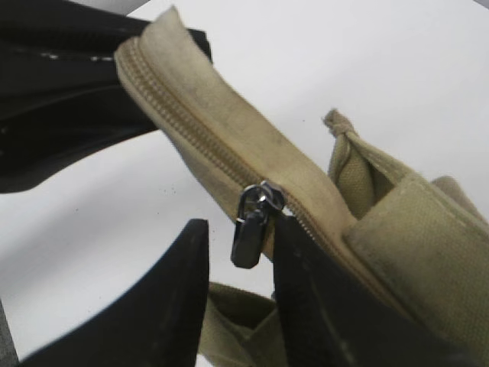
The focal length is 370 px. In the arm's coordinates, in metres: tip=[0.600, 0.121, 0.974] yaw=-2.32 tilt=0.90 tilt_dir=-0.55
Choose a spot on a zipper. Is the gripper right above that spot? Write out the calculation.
Zipper: at (192, 138)
Going straight down, the gripper lands at: (242, 248)
Gap right in the image ≈ -0.006 m
Gap up in the image ≈ 0.023 m
Image right, in the arm's axes = (cos(yaw), sin(yaw)) = (cos(-2.32), sin(-2.32)) = (-0.681, -0.732)
Image up, in the arm's axes = (-sin(yaw), cos(yaw)) = (0.732, -0.681)
Move = gap right · image right + gap up · image up = -0.006 · (-0.681, -0.732) + 0.023 · (0.732, -0.681) = (0.021, -0.011) m
Target = tip + move = (0.600, 0.121) + (0.021, -0.011) = (0.621, 0.110) m
Distance to move = √(0.021² + (-0.011)²) = 0.024 m
Lined up (within 0.02 m)? 0.024 ≥ 0.02, so no
